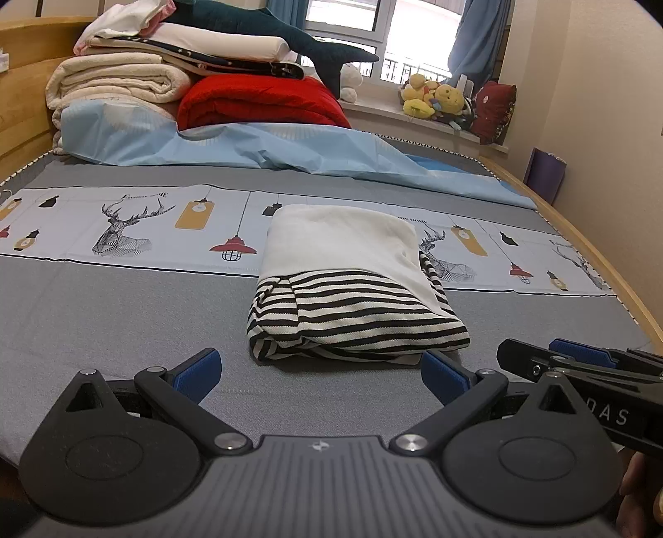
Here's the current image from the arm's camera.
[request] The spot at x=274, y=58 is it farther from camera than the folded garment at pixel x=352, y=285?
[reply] Yes
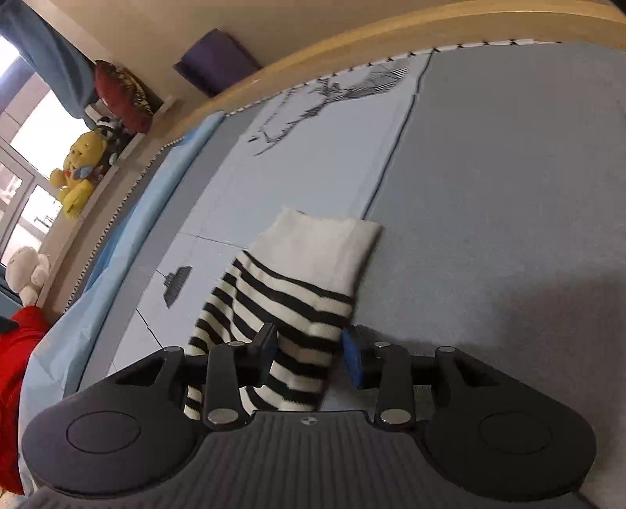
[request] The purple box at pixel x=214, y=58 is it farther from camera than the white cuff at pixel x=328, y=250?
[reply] Yes
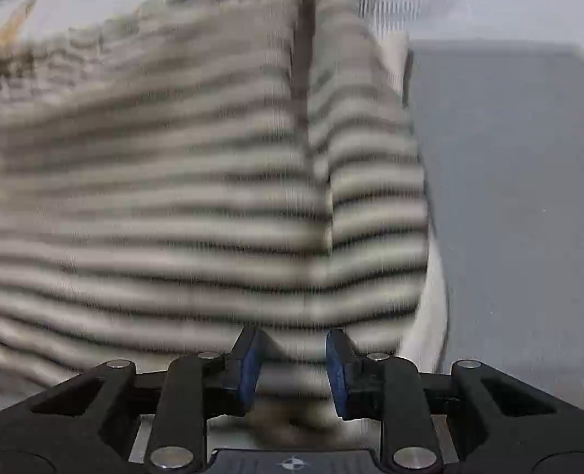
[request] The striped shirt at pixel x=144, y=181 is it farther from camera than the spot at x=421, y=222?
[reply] Yes
